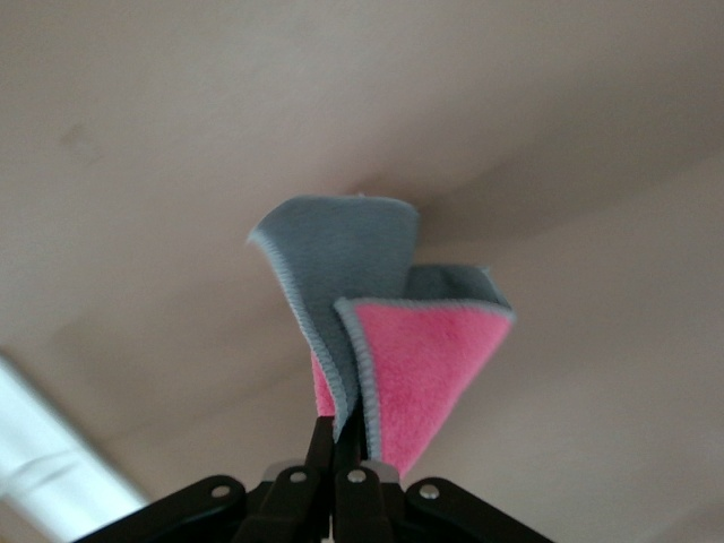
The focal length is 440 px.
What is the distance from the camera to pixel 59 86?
0.33 metres

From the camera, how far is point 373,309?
19.0 centimetres

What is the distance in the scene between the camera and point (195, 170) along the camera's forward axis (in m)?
0.36

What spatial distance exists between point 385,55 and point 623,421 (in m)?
0.43

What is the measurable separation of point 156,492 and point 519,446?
39.9 cm

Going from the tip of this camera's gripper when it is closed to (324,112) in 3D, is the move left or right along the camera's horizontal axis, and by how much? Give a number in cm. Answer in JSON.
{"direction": "left", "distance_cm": 2.2}

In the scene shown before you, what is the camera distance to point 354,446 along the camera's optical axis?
140mm

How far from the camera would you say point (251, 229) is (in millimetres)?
375

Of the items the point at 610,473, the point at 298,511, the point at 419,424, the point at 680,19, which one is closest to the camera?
the point at 298,511

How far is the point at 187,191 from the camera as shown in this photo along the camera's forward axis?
0.36 m

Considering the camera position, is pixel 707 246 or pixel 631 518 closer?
pixel 707 246

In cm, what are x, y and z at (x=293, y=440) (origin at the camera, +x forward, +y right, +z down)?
(45.6, -7.5, 17.1)

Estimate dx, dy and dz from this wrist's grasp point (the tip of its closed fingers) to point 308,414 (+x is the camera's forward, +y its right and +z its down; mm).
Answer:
(280, -48, 78)

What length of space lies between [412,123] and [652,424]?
39.9cm

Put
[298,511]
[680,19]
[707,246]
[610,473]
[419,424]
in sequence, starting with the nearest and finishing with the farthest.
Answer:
1. [298,511]
2. [419,424]
3. [680,19]
4. [707,246]
5. [610,473]

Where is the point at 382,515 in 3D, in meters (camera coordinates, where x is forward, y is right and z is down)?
(0.096, 0.004, 0.052)

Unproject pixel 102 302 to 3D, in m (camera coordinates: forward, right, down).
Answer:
(0.396, -0.240, 0.024)

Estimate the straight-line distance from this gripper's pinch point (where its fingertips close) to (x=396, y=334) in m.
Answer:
0.05

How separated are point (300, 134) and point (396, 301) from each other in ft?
0.67

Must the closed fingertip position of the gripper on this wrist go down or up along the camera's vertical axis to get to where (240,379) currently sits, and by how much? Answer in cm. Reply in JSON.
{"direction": "down", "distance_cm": 3.9}

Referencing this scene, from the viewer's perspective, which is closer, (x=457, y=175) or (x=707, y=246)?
(x=457, y=175)

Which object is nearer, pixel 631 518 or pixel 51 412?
pixel 51 412

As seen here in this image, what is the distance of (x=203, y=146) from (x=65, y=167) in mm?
115

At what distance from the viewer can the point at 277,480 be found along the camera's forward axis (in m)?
0.12

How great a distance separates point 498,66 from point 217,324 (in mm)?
323

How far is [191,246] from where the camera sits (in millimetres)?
378

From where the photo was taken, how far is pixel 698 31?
1.069 ft
